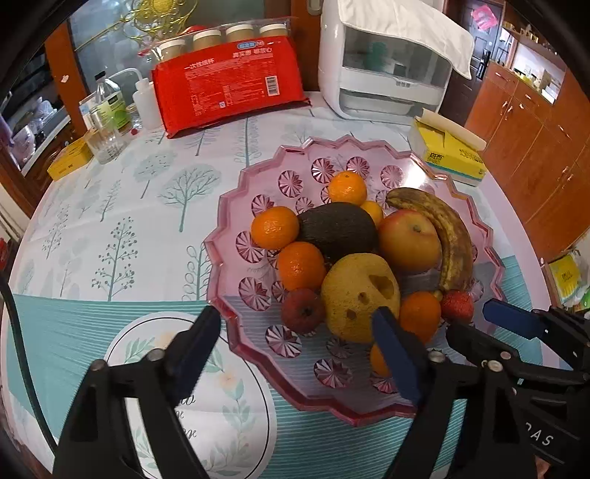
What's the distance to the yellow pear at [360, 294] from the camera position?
146 millimeters
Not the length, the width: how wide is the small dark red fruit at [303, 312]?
33 millimeters
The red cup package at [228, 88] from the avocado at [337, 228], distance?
341 millimeters
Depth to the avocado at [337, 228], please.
192 millimeters
